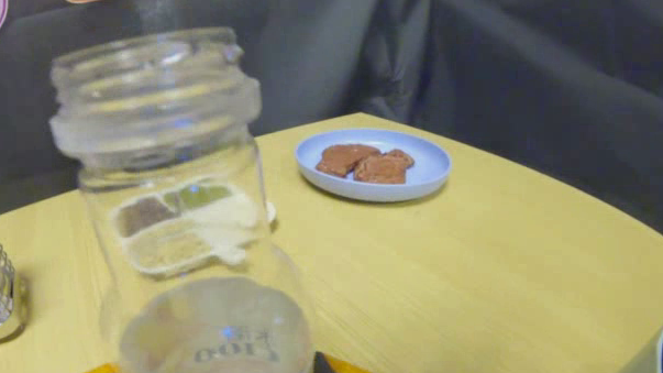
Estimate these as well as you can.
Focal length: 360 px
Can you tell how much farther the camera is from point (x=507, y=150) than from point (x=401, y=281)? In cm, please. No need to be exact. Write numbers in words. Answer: Seventy-five centimetres
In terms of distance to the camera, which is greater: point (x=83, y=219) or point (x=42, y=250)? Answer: Point (x=83, y=219)
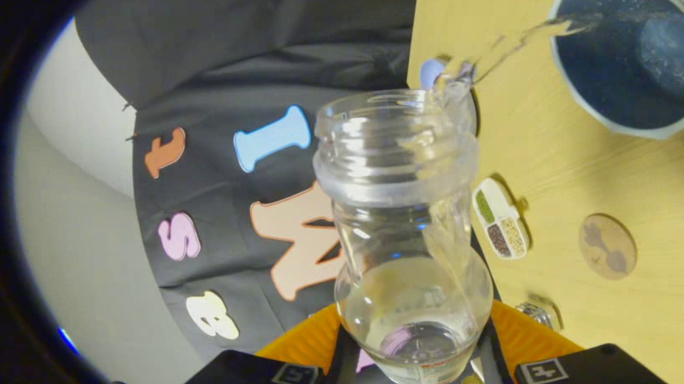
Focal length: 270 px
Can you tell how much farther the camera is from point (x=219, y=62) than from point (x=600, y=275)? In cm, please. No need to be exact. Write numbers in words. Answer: Ninety-one centimetres
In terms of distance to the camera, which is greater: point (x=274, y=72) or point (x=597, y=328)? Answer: Point (x=274, y=72)
